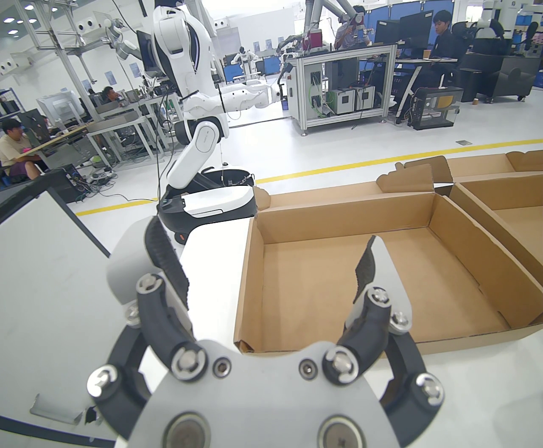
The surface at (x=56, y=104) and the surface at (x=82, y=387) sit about 4.15 m from each other.
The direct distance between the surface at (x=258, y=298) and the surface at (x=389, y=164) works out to 2.25 m.
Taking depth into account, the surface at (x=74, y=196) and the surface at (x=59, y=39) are 2.30 m apart.
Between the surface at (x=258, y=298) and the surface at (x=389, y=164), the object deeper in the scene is the surface at (x=389, y=164).
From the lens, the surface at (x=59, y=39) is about 2.48 m away.
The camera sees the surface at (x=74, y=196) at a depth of 2.68 m.
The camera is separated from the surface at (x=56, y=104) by 2.70 m.
